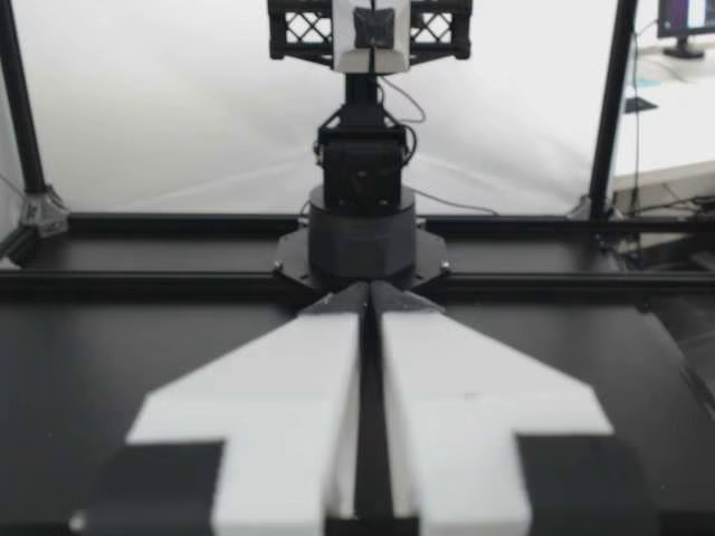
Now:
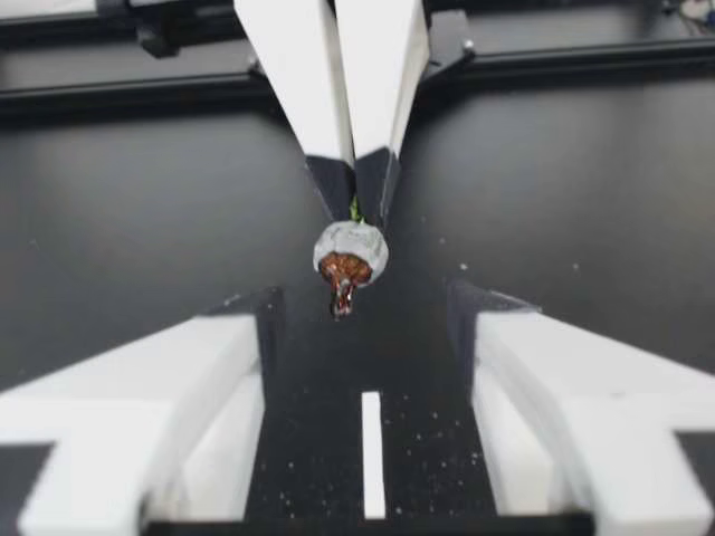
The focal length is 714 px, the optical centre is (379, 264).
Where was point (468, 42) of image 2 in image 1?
[445, 263]
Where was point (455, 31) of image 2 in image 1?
[435, 254]
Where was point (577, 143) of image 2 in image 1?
[527, 347]
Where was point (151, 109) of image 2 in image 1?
[193, 297]
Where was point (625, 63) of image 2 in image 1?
[568, 288]
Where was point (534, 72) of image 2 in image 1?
[497, 290]
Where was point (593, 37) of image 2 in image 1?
[545, 266]
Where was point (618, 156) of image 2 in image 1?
[558, 359]
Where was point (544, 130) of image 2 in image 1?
[502, 335]
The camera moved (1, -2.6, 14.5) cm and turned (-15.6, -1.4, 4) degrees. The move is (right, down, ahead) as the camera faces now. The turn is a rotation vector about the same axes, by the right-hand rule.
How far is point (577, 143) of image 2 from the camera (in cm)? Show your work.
Match in image 1: (527, 347)
Lens distortion: small
With the camera's turn undone = (527, 347) rotated by (15.6, 1.4, -4) degrees = (545, 140)
Parallax in x = 545 − 577 = -32 px
Pixels from centre = 545 − 379 = 166 px
Depth = (focal length × move right − pixels from centre × move ahead) / parallax = (714 × 1 − 166 × 14.5) / (-32) = (714 − 2407) / (-32) = -1693 / (-32) = 52.9 cm
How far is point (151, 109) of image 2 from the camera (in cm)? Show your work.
Match in image 1: (193, 297)
Lens distortion: small
With the camera's turn undone = (193, 297) rotated by (15.6, 1.4, -4) degrees = (204, 113)
Parallax in x = 204 − 151 = 53 px
Pixels from centre = 204 − 379 = -175 px
Depth = (focal length × move right − pixels from centre × move ahead) / parallax = (714 × 1 − (-175) × 14.5) / 53 = (714 − (-2537.5)) / 53 = 3251.5 / 53 = 61.3 cm
